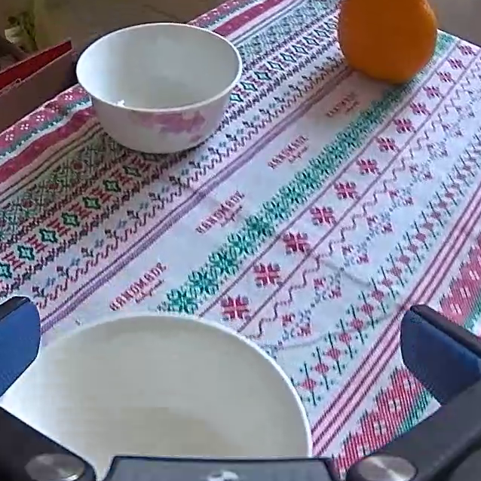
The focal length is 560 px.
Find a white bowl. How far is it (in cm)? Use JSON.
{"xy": [159, 82], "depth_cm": 39.7}
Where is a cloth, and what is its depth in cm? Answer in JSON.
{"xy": [339, 201], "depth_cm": 34.3}
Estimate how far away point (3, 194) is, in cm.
34.6
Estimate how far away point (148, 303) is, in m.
0.29
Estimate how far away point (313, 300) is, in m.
0.29
